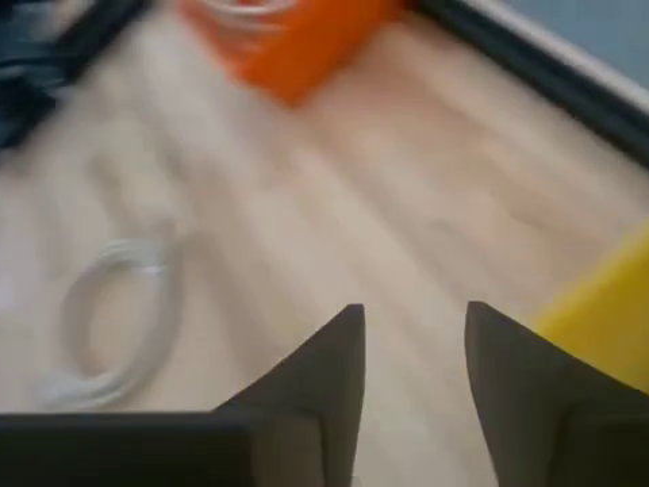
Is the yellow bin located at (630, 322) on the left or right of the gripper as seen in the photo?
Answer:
Right.
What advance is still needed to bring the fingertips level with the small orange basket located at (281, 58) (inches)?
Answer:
Approx. 10 inches.
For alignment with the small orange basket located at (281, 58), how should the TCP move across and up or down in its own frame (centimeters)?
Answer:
8 centimeters left; 7 centimeters up.
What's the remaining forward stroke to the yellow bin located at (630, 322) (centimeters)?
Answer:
Approx. 6 centimeters.
